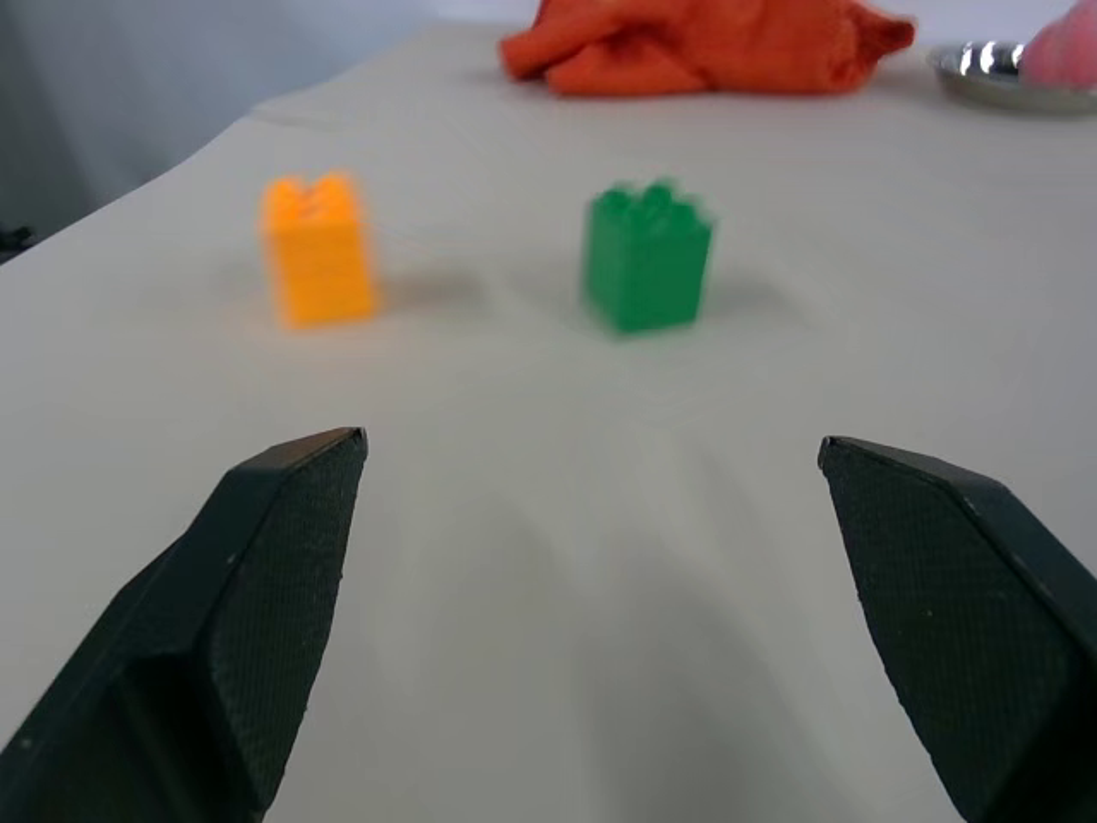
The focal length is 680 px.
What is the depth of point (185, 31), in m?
0.842
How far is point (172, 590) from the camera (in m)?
0.062
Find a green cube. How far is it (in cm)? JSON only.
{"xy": [645, 256], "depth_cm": 20.4}
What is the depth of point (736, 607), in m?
0.129
